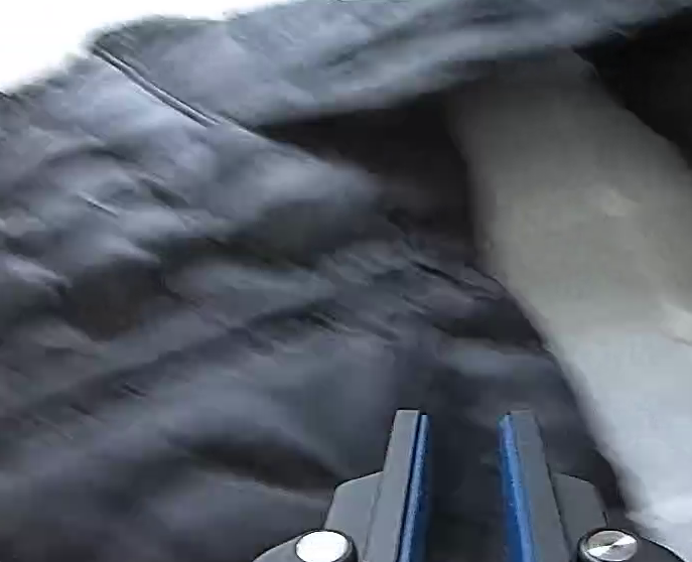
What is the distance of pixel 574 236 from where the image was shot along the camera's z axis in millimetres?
253

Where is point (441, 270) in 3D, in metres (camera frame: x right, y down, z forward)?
(0.034, -0.004, 0.223)

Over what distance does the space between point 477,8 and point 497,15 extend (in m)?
0.01

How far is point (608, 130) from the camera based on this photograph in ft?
0.95

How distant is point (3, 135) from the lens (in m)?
0.35

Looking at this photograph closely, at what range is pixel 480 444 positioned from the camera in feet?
0.58

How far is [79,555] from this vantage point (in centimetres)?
17.7

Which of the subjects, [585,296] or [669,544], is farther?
[585,296]

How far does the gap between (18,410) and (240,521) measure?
0.11 metres

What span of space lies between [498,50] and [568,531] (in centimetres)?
22.7

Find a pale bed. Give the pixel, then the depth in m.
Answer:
(677, 358), 0.205 m

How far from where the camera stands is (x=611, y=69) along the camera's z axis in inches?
11.47

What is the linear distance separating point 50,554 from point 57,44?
529 mm

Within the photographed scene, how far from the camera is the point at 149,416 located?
205 millimetres

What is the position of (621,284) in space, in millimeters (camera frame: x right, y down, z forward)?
(110, 2, 232)

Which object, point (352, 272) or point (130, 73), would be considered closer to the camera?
point (352, 272)

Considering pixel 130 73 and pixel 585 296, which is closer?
pixel 585 296

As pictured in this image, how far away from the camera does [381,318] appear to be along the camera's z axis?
8.38 inches
